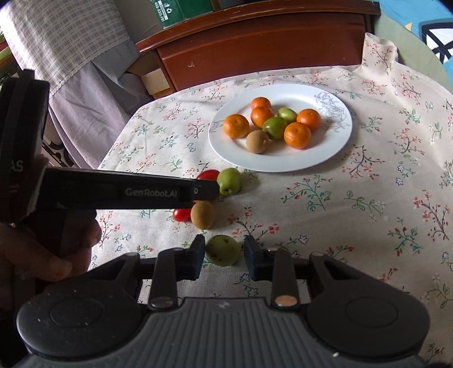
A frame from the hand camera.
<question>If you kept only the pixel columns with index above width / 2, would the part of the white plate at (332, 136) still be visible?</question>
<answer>Yes</answer>
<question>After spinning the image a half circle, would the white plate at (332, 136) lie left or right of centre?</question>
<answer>Left</answer>
